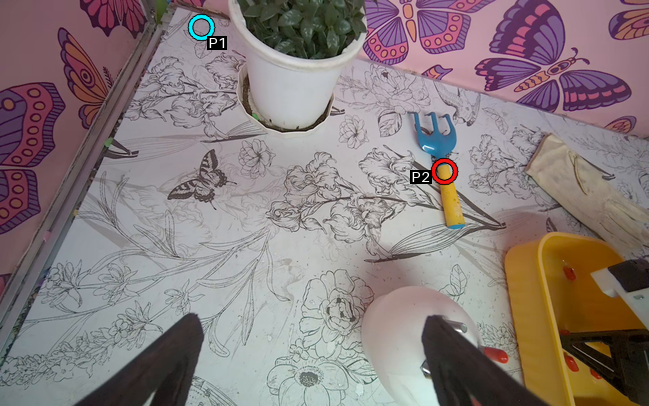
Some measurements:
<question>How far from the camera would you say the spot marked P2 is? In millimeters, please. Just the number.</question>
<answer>388</answer>
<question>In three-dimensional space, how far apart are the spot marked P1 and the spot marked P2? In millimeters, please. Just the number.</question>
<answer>500</answer>
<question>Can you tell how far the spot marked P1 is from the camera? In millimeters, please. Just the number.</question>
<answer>417</answer>
